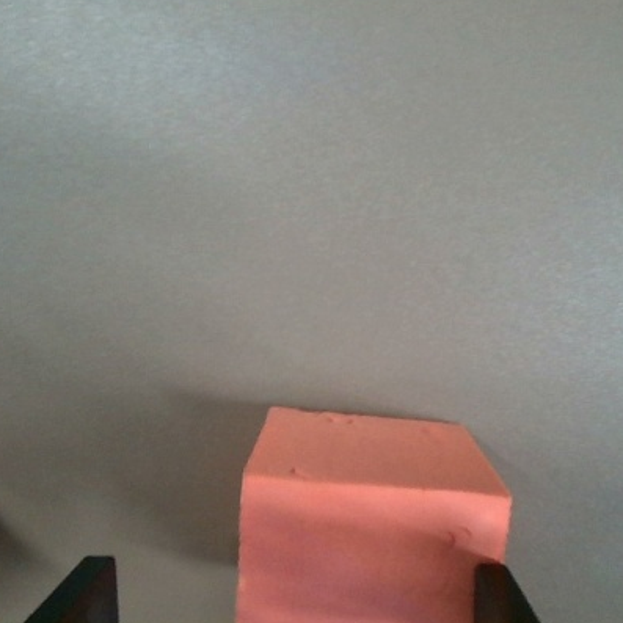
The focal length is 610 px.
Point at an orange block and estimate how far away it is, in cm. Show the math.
Pixel: (372, 513)
Edges: (241, 553), (473, 568)
Apparent span = √((473 - 241)² + (568 - 553)²) = 232 px
True span ≈ 5.5 cm
Distance = focal length × true span / apparent span = 610 × 5.5 / 232 = 14.5 cm
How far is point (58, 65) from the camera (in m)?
0.178
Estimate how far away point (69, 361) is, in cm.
19.4
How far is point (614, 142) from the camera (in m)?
0.178
